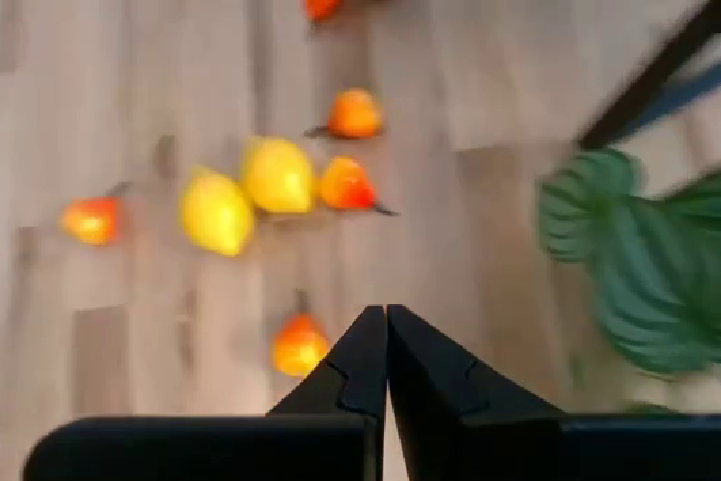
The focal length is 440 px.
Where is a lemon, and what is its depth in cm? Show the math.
Location: (215, 204)
Endpoints: (182, 195), (251, 230)
Size in pixels = sqrt((251 - 182)^2 + (230 - 195)^2) = 77 px
True size: about 4.4 cm
Distance from the camera = focal length * true size / size in pixels = 440 * 4.4 / 77 = 25.1 cm
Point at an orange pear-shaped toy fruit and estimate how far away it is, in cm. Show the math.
Location: (348, 192)
Endpoints: (356, 209), (361, 167)
Size in pixels = sqrt((361 - 356)^2 + (209 - 167)^2) = 42 px
True size: about 2.5 cm
Distance from the camera = focal length * true size / size in pixels = 440 * 2.5 / 42 = 26.2 cm
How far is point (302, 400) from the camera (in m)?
0.061
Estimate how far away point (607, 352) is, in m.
0.245
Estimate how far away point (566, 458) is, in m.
0.035
